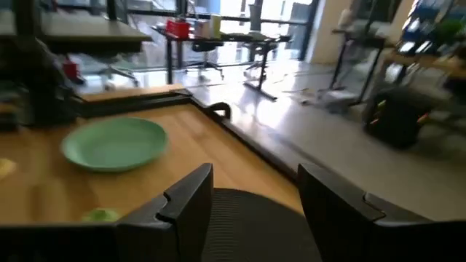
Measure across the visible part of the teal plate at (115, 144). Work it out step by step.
Real size ≈ 20.0 cm
Opposite edges: (62, 144), (166, 144)
Size in pixels = 166 - 62 = 104 px
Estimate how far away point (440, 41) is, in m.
2.59
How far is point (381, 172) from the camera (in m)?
2.02
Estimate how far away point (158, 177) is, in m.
0.45
